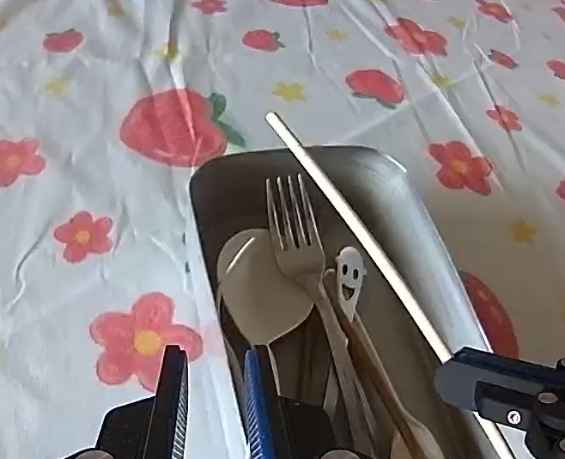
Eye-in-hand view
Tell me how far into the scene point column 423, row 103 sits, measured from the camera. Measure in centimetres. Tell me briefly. About 42.6 centimetres.
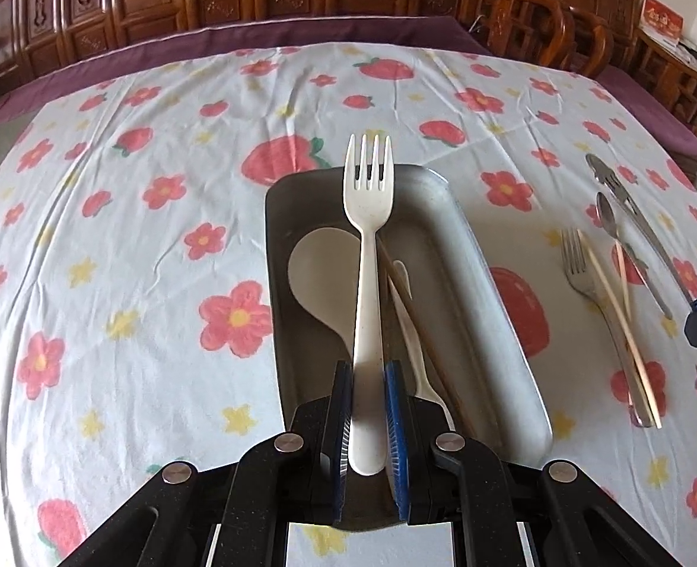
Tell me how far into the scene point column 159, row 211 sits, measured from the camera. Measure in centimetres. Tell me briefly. About 28.2 centimetres.
